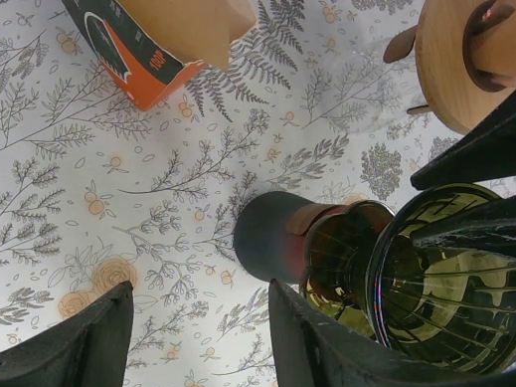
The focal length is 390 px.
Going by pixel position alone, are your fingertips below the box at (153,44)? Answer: yes
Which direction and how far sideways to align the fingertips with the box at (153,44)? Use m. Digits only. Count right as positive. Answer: -0.025
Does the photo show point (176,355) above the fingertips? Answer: no
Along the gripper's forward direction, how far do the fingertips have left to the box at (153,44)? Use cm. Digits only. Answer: 13.7
